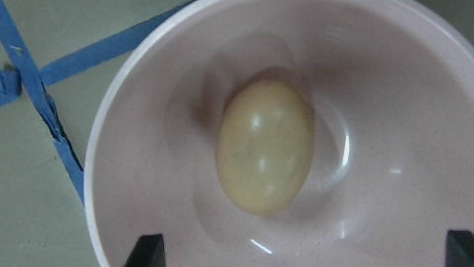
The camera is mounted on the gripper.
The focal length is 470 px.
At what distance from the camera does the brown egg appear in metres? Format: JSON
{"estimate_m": 0.192}
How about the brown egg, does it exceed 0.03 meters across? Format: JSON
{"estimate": true}
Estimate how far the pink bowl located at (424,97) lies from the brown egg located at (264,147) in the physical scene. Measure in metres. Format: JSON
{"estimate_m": 0.072}
